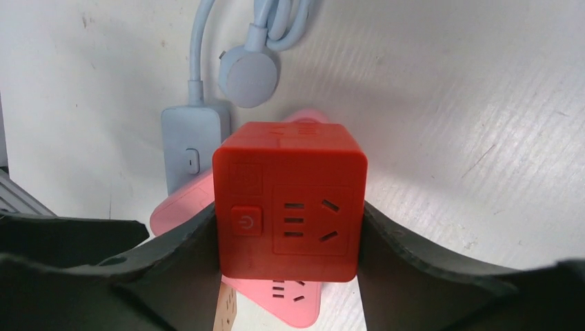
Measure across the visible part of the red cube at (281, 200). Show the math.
True span ≈ 5.7 cm
Edges: (214, 198), (363, 203)
Apparent span = √((363 − 214)² + (203 − 198)²) = 149 px
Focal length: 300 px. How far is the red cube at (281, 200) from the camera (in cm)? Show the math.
Distance = focal length × true span ÷ apparent span = 300 × 5.7 ÷ 149 = 11.5 cm
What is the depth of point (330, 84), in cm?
18.7
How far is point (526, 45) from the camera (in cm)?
14.0
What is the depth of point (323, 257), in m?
0.120
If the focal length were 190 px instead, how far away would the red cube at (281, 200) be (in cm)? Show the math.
Distance = focal length × true span ÷ apparent span = 190 × 5.7 ÷ 149 = 7.3 cm
